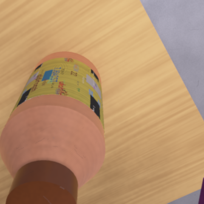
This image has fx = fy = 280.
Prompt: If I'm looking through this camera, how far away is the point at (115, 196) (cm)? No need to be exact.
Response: 29 centimeters

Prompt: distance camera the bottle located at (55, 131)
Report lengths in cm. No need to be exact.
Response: 13 centimeters

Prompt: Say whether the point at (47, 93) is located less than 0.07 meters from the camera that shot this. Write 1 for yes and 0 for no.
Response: 0

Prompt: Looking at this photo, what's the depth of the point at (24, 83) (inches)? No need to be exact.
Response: 9 inches

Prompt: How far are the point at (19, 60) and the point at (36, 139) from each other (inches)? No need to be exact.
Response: 4 inches

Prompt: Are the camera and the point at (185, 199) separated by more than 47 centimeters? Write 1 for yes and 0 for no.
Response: 0

